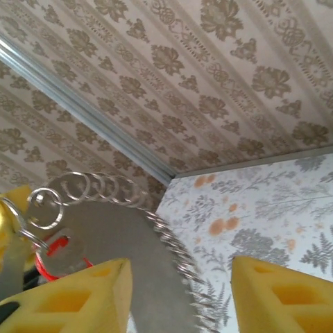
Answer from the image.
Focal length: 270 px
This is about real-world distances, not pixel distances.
The Euclidean distance from the point at column 308, row 75 to the point at column 16, row 130 measures 670 mm.
Straight-line distance, the point at column 272, row 189 to the point at column 272, row 114: 144 mm.
The camera depth at the point at column 122, row 323 is 81 mm.
